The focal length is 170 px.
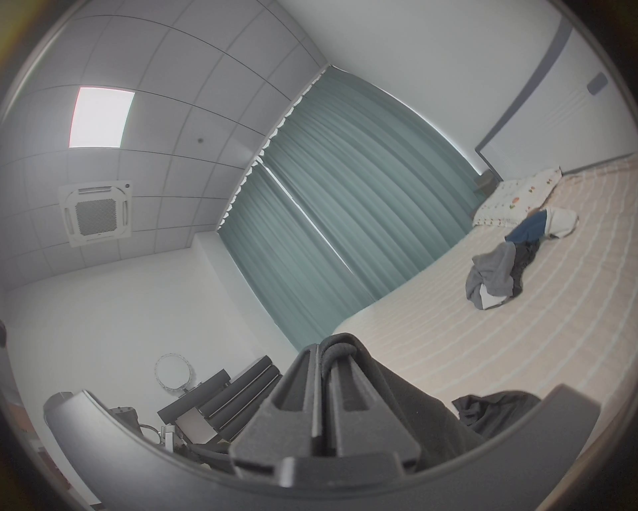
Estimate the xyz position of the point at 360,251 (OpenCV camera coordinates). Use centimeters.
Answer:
(46.3, -5.1, 188.6)

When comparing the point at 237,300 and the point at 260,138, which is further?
the point at 237,300

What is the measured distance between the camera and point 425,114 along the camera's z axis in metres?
1.178

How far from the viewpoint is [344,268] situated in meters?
2.008

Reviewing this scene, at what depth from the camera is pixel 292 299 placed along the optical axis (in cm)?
245.5

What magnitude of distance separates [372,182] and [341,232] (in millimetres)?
644

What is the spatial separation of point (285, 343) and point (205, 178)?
9.130 ft

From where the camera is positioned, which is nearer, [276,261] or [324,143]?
[324,143]

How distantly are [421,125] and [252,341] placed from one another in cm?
351.1

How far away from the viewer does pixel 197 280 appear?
2.583 m

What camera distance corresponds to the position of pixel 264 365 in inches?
85.22

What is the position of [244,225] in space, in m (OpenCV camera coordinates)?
(-1.223, -0.495, 2.672)

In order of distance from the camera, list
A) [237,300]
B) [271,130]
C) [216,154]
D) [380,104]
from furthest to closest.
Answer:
[237,300], [271,130], [216,154], [380,104]

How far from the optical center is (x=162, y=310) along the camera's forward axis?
6.350ft

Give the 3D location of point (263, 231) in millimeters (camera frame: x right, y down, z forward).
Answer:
(-830, -361, 2495)

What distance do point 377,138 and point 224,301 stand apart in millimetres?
3079

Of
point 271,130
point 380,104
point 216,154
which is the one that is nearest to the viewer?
point 380,104

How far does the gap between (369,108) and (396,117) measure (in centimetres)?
32.1

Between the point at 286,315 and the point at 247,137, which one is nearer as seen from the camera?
the point at 247,137

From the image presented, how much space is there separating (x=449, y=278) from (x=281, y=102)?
2.621m

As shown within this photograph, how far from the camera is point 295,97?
1788 mm

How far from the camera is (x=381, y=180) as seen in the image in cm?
163.8

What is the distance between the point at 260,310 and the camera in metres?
2.697
